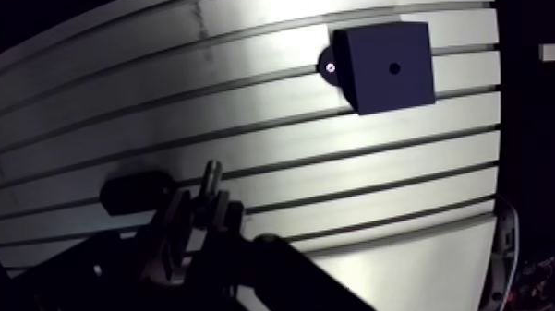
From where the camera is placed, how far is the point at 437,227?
0.430 metres

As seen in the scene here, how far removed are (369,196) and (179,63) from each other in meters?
0.264

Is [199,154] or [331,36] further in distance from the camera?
[199,154]

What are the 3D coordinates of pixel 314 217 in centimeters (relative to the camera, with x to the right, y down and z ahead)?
(4.5, 7.4, 42.1)

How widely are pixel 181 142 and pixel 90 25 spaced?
6.81 inches

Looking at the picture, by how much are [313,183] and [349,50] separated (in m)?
0.172

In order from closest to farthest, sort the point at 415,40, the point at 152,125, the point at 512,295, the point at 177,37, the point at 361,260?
the point at 415,40, the point at 177,37, the point at 152,125, the point at 361,260, the point at 512,295

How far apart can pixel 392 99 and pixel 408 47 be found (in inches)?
1.91

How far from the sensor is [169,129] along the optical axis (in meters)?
0.379

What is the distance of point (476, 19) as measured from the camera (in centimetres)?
33.3

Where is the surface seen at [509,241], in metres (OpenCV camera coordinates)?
(0.338, 0.120, 0.422)

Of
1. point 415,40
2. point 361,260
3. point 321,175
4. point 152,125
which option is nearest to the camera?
point 415,40

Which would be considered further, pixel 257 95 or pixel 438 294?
pixel 438 294

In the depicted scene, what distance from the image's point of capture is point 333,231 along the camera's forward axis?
435 millimetres

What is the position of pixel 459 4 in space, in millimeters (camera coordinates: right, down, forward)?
(204, -171, 333)

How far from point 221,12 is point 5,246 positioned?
506 millimetres

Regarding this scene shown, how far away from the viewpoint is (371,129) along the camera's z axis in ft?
1.252

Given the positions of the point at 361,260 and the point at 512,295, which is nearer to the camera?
the point at 361,260

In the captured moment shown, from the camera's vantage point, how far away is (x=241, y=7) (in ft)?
1.090

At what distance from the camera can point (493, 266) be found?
0.450 metres

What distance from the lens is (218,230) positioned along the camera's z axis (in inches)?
5.22

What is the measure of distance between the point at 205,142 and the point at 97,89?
0.462 feet

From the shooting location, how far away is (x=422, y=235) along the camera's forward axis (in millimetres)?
428
